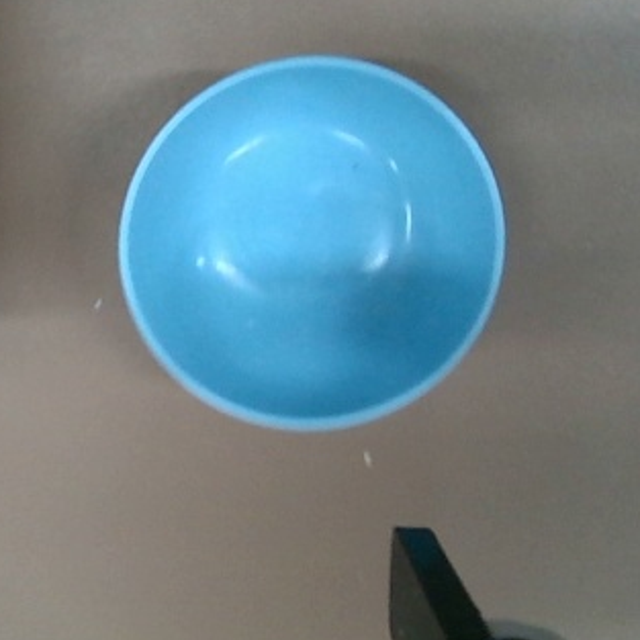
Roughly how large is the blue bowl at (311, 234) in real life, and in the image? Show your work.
Physical size ≈ 13.5 cm
Opposite edges: (176, 379), (447, 108)
Size in pixels = √((447 − 176)² + (379 − 108)²) = 383 px
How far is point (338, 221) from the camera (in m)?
0.317
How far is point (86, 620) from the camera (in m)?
0.389
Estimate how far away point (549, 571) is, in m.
0.370
